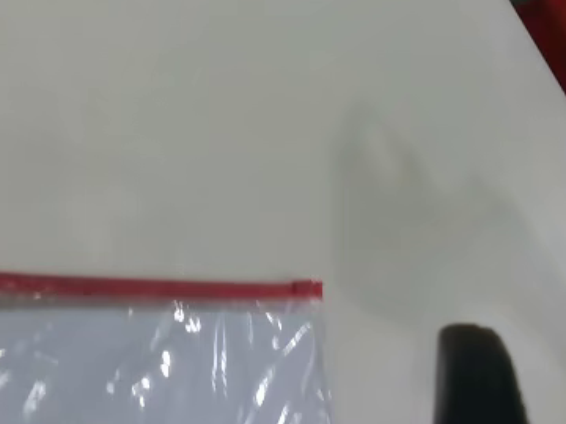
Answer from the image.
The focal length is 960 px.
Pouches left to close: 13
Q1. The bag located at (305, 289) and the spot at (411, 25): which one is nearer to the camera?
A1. The bag located at (305, 289).

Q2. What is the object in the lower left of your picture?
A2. It is a clear plastic pouch with a zip closure.

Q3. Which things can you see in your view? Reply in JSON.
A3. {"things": ["clear plastic bag with a red zipper", "white surface", "dark gripper finger", "red object at the edge"]}

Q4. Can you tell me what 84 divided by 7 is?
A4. It's 12.

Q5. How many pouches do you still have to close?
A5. I still have 13 pouches to close.

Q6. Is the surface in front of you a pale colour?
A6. Yes, it is.

